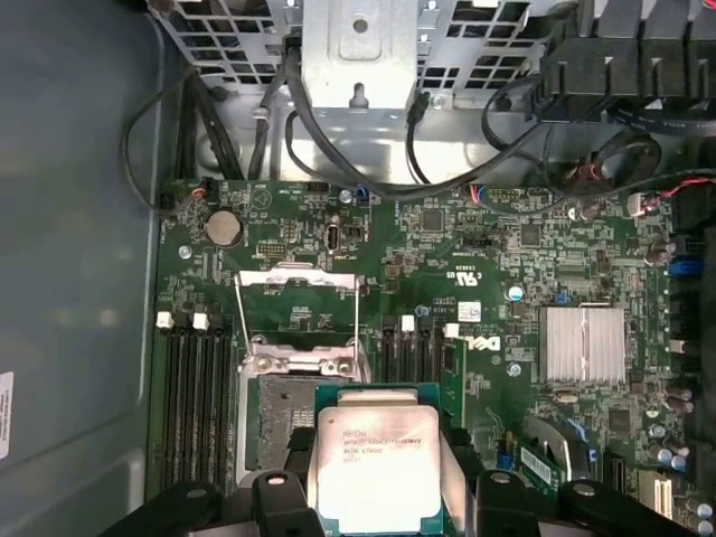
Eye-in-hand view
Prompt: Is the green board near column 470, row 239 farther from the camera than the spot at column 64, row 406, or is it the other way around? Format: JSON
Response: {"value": "green board near column 470, row 239"}

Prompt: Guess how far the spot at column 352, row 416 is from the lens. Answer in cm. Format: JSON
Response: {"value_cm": 15.6}

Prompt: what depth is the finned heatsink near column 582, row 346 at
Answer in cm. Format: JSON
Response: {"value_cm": 24.6}

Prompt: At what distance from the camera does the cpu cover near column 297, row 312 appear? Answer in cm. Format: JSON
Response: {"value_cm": 26.1}

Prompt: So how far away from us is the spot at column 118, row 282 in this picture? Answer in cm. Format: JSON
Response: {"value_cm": 22.7}

